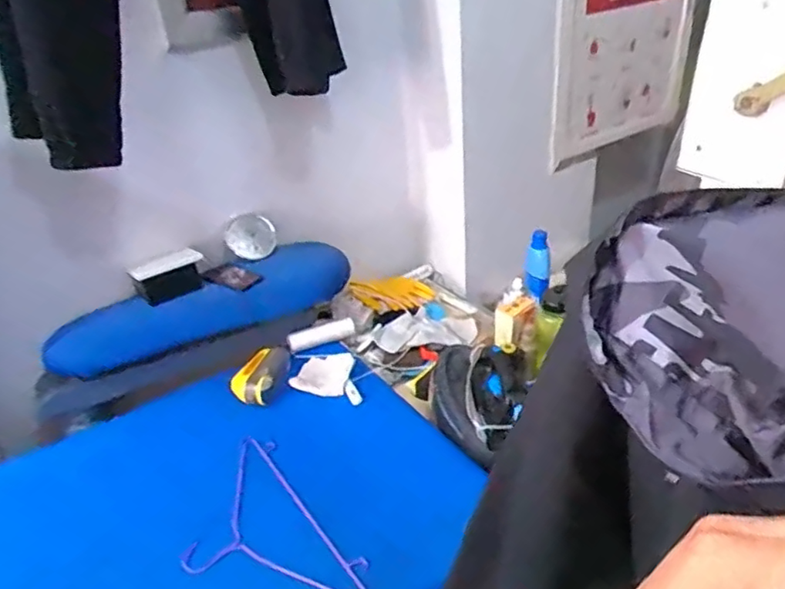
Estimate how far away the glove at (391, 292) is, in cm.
167.6
